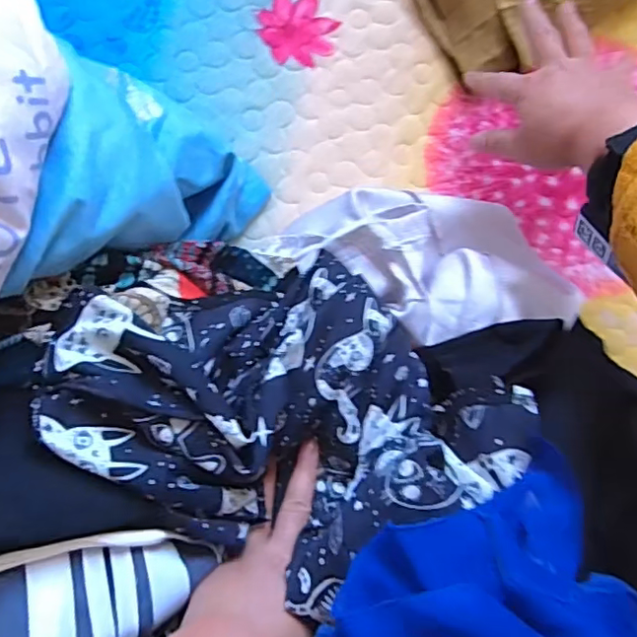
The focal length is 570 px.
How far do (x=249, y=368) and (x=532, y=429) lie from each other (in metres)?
0.190

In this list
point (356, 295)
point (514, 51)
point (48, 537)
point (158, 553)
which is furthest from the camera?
point (514, 51)

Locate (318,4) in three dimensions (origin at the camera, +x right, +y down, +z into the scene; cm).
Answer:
(0.1, -29.2, 50.2)

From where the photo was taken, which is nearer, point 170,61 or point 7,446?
point 7,446

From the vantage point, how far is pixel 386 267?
0.459 m

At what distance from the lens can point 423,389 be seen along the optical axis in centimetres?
41.8

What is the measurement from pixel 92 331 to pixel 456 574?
25.3 cm

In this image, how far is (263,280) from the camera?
0.471m

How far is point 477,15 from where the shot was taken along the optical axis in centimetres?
47.8

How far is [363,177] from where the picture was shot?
51.8cm

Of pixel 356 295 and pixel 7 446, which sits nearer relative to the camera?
pixel 7 446

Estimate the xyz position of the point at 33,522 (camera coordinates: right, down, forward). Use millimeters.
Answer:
(-161, 114, 346)

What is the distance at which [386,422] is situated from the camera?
16.25 inches

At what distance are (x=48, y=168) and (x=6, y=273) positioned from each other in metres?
0.072

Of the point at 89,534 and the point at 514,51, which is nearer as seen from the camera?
the point at 89,534

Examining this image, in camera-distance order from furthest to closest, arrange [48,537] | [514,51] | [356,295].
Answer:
[514,51], [356,295], [48,537]

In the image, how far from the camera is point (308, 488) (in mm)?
435

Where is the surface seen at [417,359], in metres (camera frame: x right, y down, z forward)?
(0.078, 0.029, 0.438)

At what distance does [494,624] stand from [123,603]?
0.711ft

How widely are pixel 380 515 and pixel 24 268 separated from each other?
0.260 meters

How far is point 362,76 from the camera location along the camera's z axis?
1.654 feet

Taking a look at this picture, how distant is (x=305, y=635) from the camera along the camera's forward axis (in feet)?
1.171

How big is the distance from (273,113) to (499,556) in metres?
0.397
